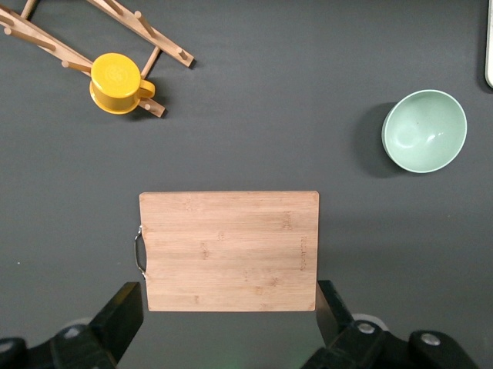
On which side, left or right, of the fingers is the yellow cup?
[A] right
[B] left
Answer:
B
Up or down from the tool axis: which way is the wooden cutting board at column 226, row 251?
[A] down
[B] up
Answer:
A
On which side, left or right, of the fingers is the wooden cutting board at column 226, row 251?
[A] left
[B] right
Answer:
A
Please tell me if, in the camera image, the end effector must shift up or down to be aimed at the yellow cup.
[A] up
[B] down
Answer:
A
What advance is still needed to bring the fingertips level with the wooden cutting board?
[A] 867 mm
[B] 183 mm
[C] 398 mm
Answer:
C
